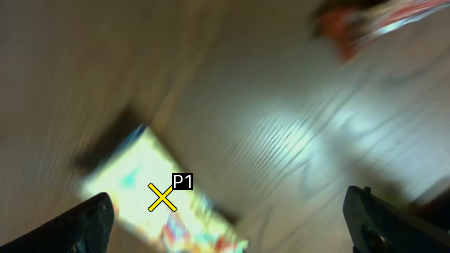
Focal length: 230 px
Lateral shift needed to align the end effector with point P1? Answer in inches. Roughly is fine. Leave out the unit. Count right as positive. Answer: -3
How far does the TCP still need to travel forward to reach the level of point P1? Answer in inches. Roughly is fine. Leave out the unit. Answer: 6
